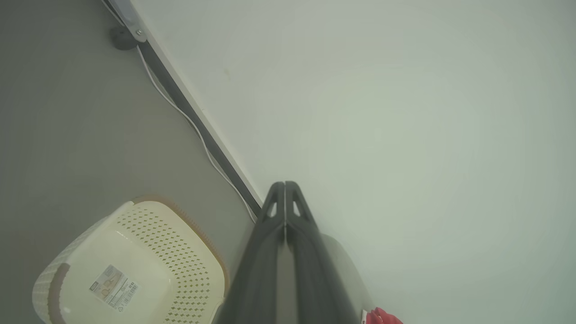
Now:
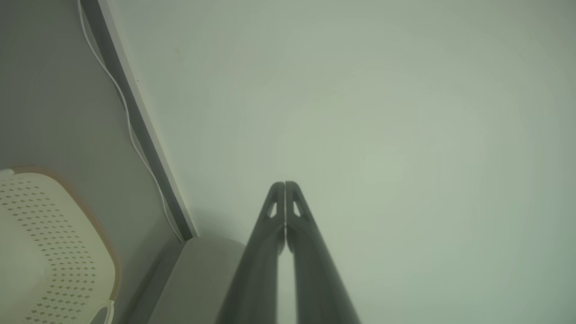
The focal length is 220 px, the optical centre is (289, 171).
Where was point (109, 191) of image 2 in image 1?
[204, 208]
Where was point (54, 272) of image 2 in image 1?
[178, 279]
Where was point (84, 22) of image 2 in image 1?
[152, 75]
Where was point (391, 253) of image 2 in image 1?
[502, 220]
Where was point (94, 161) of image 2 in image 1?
[187, 186]
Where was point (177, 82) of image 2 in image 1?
[233, 100]
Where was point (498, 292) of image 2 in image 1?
out of view
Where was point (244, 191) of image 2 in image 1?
[316, 183]
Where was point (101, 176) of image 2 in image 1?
[195, 197]
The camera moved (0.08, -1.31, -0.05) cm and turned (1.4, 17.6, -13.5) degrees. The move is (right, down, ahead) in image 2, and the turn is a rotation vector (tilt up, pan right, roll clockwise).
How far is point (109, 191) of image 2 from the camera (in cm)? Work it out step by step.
Same point in image 1: (204, 208)
Lens distortion: too large to triangulate
Depth by eye ≈ 57.6 cm
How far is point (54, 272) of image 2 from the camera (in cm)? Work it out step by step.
Same point in image 1: (178, 279)
Lens distortion: too large to triangulate
Depth by eye ≈ 38.8 cm
